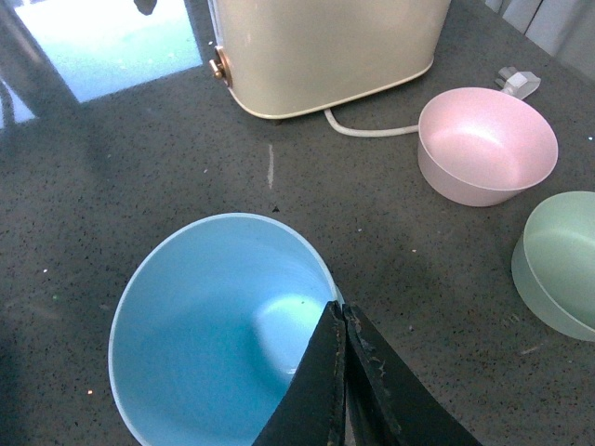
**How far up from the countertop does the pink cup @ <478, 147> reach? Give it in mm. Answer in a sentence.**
Its top is 46 mm up.

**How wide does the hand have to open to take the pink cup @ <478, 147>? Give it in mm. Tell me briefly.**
118 mm

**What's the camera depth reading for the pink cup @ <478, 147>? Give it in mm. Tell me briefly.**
Estimated at 366 mm.

